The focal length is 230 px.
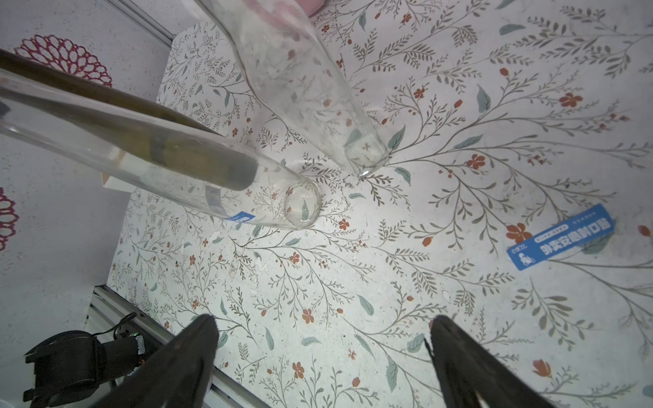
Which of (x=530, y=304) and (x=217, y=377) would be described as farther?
(x=217, y=377)

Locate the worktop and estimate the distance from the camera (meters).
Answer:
[388,282], 0.266 meters

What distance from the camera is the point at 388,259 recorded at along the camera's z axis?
271 millimetres

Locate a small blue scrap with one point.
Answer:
[241, 216]

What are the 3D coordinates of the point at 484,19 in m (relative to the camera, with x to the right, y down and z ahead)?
(0.191, -0.199, 0.270)

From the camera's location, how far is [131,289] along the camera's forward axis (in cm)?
54.7

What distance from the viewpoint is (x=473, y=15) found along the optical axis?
278 mm

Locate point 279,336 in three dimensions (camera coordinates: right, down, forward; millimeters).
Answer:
(-62, 181, 324)

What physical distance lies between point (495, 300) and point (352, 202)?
177 millimetres

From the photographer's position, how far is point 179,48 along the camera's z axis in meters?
0.675

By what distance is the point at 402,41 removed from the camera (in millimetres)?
318

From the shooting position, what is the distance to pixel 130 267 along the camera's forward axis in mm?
569

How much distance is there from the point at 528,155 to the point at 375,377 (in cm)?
26.9

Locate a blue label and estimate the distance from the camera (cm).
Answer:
(562, 237), 20.2 cm

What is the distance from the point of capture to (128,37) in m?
0.674

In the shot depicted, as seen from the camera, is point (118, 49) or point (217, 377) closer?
point (217, 377)

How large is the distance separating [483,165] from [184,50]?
794 mm

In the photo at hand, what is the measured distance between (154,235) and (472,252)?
0.636 m

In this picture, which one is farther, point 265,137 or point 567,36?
point 265,137

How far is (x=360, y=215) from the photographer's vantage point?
0.299 meters
